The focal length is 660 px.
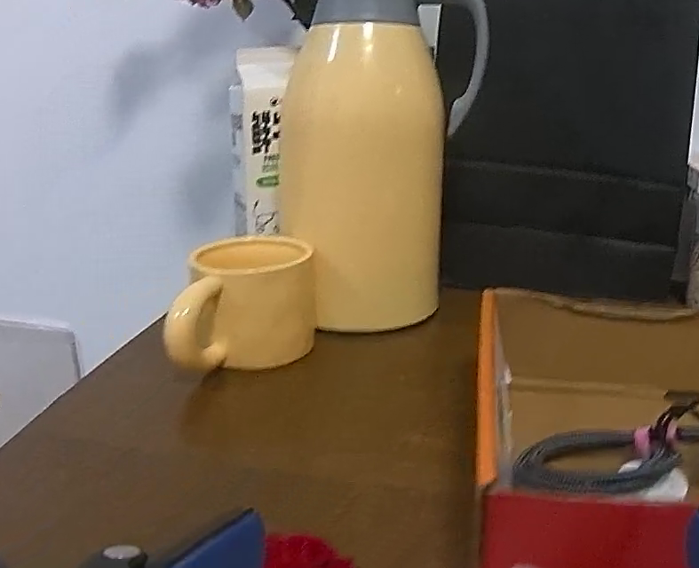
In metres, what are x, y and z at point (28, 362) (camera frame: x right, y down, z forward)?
(-0.544, 0.116, 1.017)

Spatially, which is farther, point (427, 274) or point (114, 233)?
point (114, 233)

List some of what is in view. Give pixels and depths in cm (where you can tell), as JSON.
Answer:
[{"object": "brown wooden worktop", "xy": [325, 432], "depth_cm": 40.0}, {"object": "coiled dark cable", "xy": [575, 462]}]

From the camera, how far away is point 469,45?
1.992 ft

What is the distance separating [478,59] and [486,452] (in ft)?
1.19

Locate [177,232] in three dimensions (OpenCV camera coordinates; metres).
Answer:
(-0.234, -0.071, 0.873)

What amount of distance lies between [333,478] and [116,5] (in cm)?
73.1

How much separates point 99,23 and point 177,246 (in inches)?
13.07

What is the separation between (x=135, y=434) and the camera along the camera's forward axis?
0.40 metres

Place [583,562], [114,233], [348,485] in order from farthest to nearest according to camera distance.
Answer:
1. [114,233]
2. [348,485]
3. [583,562]

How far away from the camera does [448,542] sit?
297 millimetres

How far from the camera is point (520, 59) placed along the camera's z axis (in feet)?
1.95

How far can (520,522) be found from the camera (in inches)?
8.64

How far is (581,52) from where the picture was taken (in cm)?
57.3

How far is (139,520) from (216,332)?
178 mm

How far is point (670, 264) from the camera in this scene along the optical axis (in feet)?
1.94

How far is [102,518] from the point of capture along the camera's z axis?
321mm

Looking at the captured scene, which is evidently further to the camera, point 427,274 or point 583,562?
point 427,274
